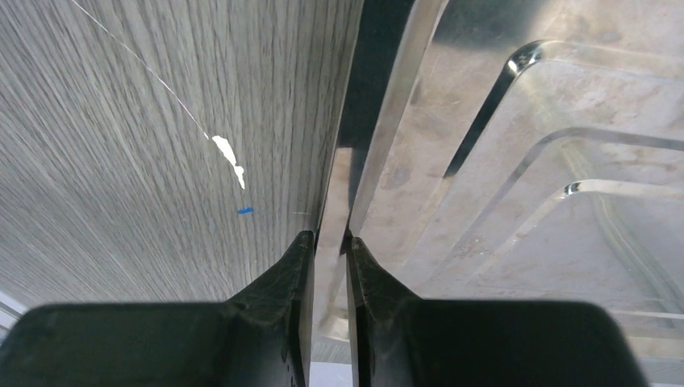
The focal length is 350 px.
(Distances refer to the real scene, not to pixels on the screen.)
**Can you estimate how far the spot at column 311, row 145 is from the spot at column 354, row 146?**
About 1.4 centimetres.

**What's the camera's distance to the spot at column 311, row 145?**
Roughly 11.4 centimetres.

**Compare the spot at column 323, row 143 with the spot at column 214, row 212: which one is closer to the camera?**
The spot at column 323, row 143 is closer.

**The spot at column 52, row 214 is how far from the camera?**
The camera is 15.1 centimetres from the spot at column 52, row 214.

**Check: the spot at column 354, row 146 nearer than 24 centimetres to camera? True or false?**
True.

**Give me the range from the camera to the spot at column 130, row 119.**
Depth: 10.7 centimetres.

